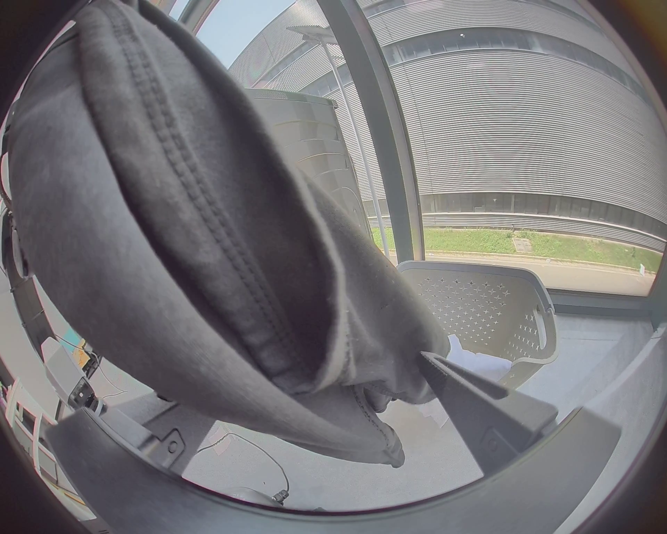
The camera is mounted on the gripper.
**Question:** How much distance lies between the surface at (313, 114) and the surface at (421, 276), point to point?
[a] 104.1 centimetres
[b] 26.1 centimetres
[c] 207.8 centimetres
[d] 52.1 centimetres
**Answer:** d

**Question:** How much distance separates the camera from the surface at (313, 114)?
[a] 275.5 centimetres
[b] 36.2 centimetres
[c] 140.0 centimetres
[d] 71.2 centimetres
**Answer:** b

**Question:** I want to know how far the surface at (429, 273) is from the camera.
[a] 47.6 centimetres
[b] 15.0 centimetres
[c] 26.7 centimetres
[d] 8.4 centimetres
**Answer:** a

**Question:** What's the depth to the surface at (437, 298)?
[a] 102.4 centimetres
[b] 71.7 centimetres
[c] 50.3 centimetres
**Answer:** c

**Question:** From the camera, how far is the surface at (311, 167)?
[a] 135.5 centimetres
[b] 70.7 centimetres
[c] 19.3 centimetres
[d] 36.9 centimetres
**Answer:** d

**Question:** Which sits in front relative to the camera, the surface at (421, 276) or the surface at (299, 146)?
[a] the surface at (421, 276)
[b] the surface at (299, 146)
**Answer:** b

